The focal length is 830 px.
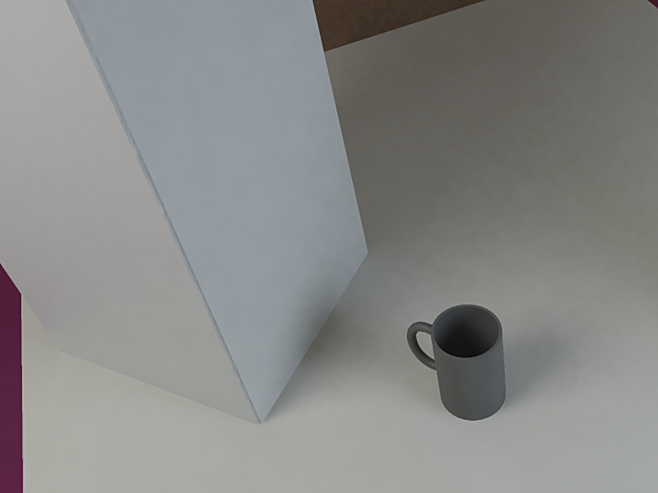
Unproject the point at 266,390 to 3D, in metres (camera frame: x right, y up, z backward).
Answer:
(-0.067, -0.155, -0.892)

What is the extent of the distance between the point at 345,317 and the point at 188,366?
0.203 meters

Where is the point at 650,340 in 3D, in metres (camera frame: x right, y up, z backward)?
(0.340, -0.100, -0.883)

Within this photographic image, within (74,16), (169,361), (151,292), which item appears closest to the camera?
(74,16)

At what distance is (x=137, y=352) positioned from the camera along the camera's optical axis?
2.996 ft

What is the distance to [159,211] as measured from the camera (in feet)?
2.218

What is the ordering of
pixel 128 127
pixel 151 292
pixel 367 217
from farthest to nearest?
pixel 367 217 > pixel 151 292 > pixel 128 127

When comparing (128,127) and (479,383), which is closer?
(128,127)

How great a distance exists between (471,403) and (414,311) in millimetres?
164

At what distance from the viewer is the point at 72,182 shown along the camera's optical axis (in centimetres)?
71.0

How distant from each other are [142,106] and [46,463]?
1.587 feet

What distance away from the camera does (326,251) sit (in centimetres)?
94.7

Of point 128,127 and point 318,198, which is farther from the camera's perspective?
point 318,198

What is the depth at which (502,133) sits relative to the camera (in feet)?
3.811

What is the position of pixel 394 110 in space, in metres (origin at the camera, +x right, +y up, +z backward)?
(0.098, 0.203, -1.244)

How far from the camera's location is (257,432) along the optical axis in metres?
0.894

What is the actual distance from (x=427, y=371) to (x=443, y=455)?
104 millimetres

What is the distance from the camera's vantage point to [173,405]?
939mm

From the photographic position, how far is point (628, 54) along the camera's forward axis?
1.233 metres

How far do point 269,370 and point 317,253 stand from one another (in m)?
0.140

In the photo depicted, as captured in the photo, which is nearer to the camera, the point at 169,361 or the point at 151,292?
the point at 151,292

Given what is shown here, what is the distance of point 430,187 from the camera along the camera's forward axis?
111.1 centimetres

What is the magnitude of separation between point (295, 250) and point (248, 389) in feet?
0.503
